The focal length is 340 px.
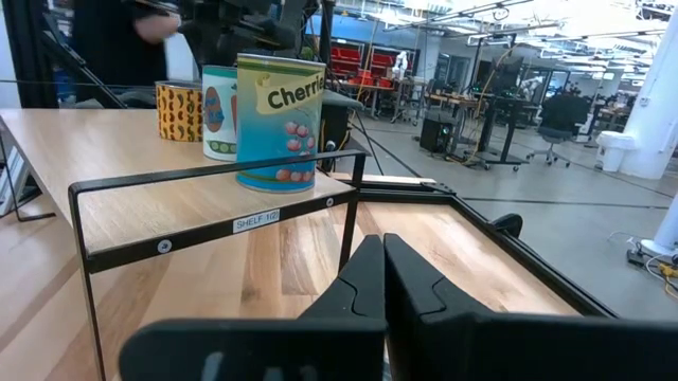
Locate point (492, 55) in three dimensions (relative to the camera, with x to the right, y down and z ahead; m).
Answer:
(2.139, -2.011, 5.018)

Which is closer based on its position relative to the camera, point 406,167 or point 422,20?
point 406,167

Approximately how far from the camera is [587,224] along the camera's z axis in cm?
319.3

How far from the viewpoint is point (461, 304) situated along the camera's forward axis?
63 millimetres

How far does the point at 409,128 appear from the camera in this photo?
17.920 ft

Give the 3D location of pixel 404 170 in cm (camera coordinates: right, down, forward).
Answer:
(64.8, -23.5, 389.2)

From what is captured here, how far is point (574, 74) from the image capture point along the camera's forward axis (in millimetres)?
4909

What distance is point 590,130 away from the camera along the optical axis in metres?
5.04

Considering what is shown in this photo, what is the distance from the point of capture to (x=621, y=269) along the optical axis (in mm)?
2442

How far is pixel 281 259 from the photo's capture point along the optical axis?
0.45 meters

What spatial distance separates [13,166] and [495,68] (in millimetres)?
5211

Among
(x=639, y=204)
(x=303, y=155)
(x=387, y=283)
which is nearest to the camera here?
(x=387, y=283)

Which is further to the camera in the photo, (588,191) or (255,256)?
(588,191)

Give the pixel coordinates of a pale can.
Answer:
[219,110]

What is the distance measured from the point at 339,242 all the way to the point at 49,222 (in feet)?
1.32

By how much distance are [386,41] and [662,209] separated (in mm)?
4057

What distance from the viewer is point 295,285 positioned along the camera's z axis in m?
0.41

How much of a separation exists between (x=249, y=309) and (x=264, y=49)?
12.72 inches
